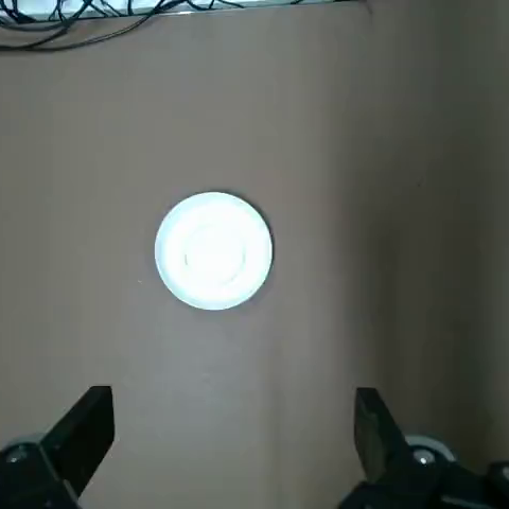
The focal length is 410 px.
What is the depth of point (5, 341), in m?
0.69
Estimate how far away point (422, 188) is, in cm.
64.6
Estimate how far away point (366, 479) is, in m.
0.64
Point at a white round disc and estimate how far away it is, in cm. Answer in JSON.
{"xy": [212, 241], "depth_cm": 66.2}
